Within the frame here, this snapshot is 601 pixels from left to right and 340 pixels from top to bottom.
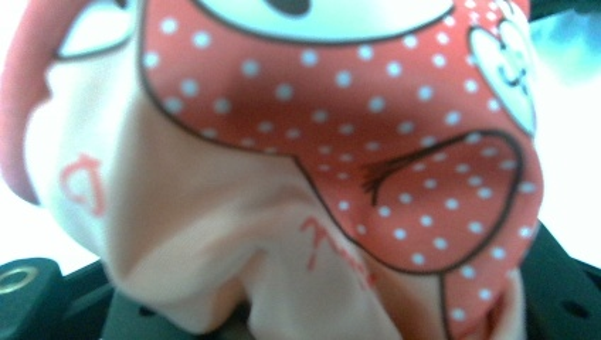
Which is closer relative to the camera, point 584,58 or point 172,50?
point 172,50

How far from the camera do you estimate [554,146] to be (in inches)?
7.42

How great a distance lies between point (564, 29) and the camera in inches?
7.99

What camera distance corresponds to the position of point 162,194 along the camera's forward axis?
5.3 centimetres

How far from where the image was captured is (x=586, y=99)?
19.5cm

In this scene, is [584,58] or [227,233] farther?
[584,58]

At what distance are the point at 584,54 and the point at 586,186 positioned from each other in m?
0.088

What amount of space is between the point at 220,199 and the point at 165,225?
11 mm

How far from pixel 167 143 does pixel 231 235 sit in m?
0.019

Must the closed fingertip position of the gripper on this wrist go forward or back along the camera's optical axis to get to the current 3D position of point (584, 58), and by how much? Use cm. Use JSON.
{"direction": "forward", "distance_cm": 8.8}

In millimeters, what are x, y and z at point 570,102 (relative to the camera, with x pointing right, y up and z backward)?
(172, 43, -195)

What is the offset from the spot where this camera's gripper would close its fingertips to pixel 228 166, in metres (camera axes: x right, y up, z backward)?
(-0.022, 0.003, 0.057)

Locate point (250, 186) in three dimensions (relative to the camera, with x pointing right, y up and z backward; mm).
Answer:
(-9, -3, -55)

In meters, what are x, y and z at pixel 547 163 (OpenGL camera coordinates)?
(0.150, 0.004, -0.186)

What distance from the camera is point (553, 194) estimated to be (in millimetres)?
182

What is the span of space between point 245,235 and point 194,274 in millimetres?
12

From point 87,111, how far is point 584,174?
0.248 metres

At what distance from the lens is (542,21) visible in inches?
8.07

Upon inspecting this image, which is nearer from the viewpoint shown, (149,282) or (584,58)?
(149,282)

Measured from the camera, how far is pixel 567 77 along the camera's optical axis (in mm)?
197

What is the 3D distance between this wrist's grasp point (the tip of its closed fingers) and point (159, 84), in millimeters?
74

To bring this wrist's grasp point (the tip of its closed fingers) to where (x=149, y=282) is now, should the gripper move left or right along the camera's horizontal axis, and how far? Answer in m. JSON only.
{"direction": "left", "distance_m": 0.038}

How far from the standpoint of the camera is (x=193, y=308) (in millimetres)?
59

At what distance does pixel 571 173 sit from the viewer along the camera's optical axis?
0.606 feet

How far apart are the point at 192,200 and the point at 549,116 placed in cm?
22.7
